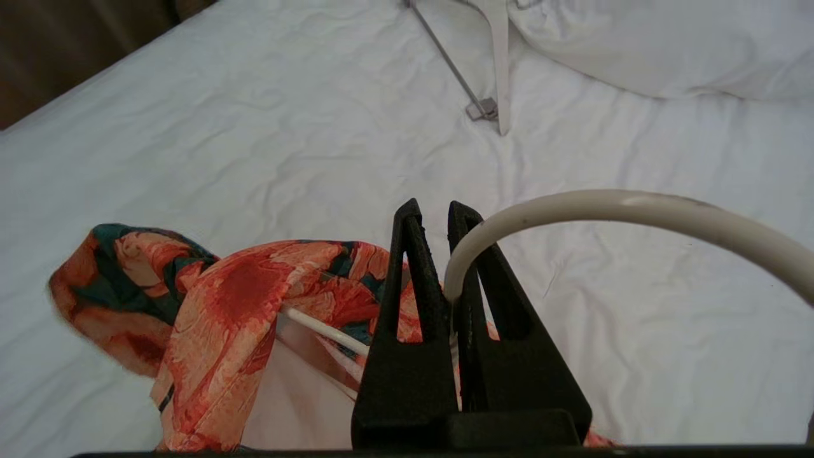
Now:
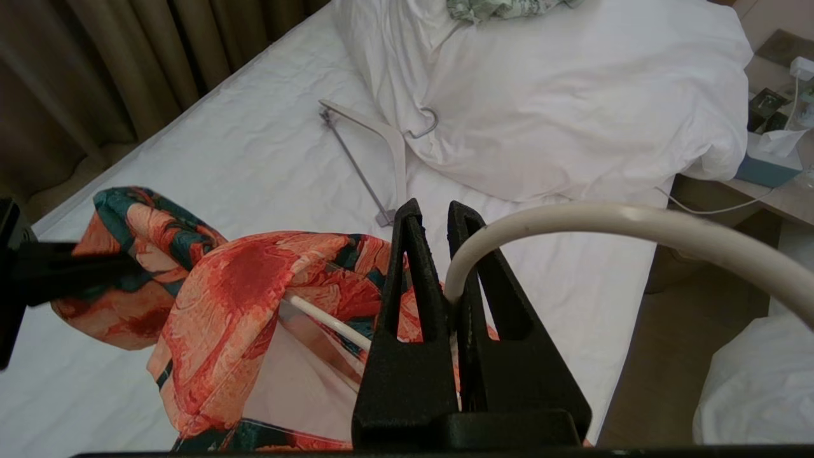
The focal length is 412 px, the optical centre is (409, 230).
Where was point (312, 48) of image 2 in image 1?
out of view
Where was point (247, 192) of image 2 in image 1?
[302, 71]
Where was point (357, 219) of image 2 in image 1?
[441, 108]
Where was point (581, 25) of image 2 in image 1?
out of view
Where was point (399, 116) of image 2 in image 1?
out of view
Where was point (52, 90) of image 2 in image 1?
out of view
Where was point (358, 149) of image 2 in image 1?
[444, 30]
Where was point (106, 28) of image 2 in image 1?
out of view
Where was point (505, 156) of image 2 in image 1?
[658, 20]
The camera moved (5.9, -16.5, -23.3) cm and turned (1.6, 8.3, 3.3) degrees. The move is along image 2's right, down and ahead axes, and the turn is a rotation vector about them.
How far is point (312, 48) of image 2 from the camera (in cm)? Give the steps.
In image 1: out of view, so can't triangulate
Depth by eye ~ 120.5 cm
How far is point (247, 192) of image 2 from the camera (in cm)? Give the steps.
In image 1: (302, 71)
Lens distortion: small
Without the rotation = (302, 71) rotated by (-1.6, -8.3, -3.3) degrees = (228, 85)
Disparity in y = 85 - 192 = -107 px
Pixels from centre = 85 - 230 = -145 px
Depth = (focal length * move down - pixels from centre * move ahead) / disparity = (412 * (-16.5) - (-145) * (-23.3)) / (-107) = (-6798 - 3378.5) / (-107) = -10176.5 / (-107) = 95.1 cm
